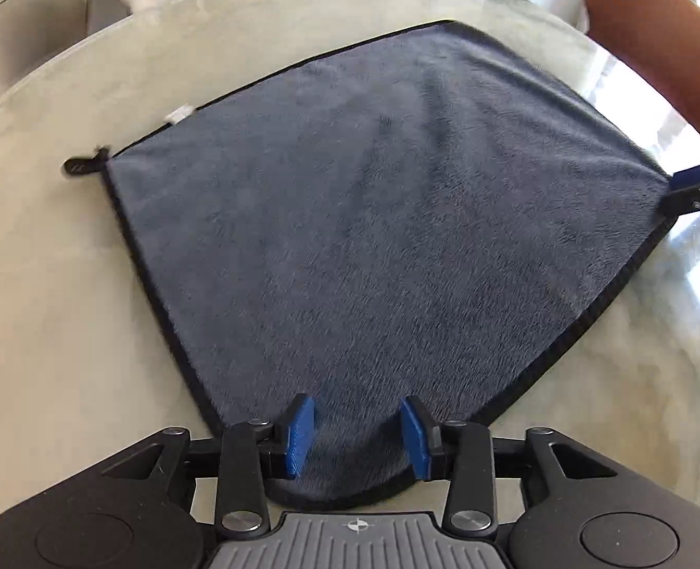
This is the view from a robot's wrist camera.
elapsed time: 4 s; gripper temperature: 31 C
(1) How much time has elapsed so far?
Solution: 4 seconds have elapsed.
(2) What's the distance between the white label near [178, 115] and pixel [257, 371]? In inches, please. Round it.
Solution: 9 in
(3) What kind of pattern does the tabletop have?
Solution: Cloudy, marble-like pattern
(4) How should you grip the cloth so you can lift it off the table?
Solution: Pinch an edge or corner
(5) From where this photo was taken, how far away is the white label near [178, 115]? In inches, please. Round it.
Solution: 11 in
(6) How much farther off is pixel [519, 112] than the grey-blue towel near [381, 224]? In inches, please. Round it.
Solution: 2 in
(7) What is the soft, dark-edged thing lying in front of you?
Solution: A grey-blue towel
